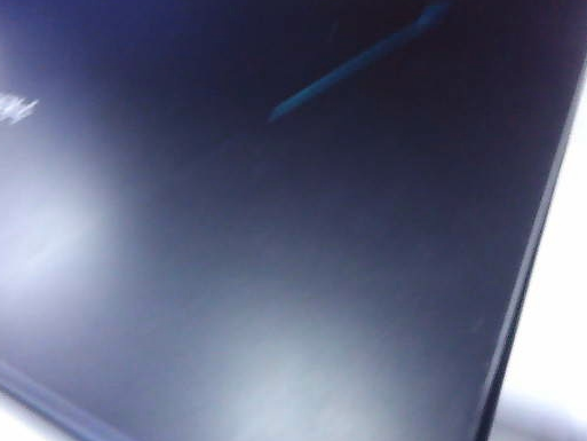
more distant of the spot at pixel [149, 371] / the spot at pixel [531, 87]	spot at pixel [531, 87]
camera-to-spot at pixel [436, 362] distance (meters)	0.123
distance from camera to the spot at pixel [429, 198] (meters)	0.152
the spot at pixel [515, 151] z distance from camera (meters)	0.158
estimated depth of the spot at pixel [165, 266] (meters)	0.154
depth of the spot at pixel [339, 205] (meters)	0.157
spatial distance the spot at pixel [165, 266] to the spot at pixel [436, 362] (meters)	0.080
